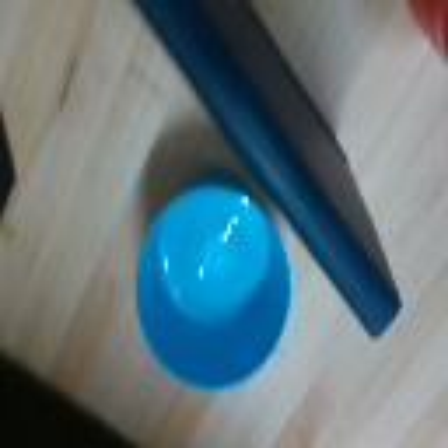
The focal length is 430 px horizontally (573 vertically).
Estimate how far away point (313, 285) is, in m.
0.369
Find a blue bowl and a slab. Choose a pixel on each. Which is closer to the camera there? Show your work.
Blue bowl: at (215, 281), depth ≈ 36.4 cm
Slab: at (281, 148), depth ≈ 17.7 cm
Comparison: 17.7 < 36.4
Answer: slab
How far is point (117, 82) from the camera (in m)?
0.337
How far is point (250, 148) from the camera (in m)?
0.177
